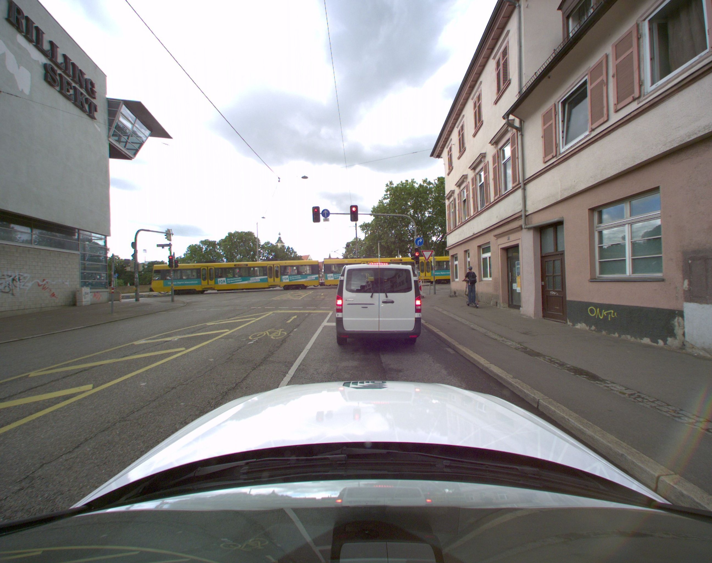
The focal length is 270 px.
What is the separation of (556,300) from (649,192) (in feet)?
12.4

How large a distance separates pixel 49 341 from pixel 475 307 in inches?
568

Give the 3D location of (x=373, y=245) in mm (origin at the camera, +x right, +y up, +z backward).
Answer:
(2367, 6440, -49774)

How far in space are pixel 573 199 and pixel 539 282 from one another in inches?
111

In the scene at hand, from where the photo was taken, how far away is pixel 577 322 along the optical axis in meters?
7.27

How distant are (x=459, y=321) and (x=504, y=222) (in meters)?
4.84

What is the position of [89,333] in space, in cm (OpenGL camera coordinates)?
(-864, -168, -848)

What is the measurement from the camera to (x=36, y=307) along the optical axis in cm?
1407

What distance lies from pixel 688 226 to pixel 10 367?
41.4 ft

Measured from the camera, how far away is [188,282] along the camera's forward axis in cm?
2965

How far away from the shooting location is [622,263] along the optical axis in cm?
622

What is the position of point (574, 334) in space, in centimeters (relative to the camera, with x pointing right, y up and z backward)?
(517, -131, -646)

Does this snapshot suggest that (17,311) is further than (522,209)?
Yes

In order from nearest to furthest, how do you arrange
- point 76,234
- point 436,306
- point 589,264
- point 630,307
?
point 630,307 < point 589,264 < point 436,306 < point 76,234

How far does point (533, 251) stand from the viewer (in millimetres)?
9004

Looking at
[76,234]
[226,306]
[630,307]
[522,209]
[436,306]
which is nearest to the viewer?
[630,307]

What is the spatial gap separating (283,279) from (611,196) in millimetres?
29334

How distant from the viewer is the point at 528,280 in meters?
9.31

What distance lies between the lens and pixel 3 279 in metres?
12.5

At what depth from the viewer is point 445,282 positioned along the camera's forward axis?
111ft

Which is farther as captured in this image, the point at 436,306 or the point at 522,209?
the point at 436,306

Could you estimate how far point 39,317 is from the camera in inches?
478
